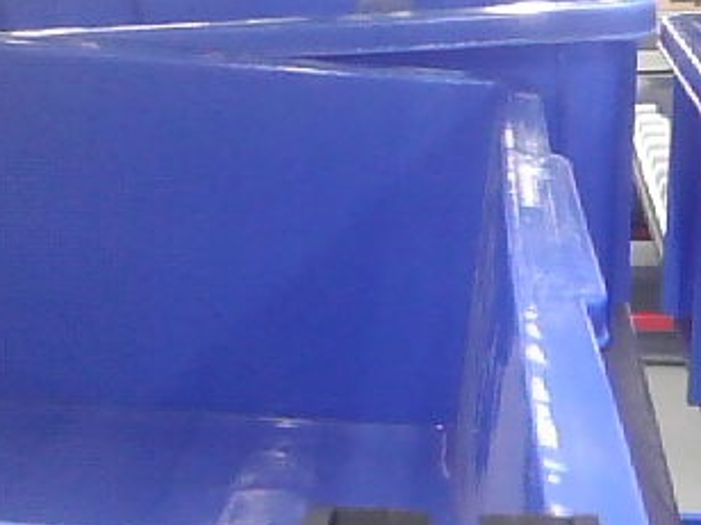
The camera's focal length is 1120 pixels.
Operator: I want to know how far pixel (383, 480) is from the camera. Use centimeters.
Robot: 47.0 cm
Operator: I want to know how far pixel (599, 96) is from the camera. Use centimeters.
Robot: 50.1 cm
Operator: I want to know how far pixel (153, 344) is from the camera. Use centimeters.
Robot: 50.9 cm
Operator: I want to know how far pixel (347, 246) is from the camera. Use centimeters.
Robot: 50.0 cm
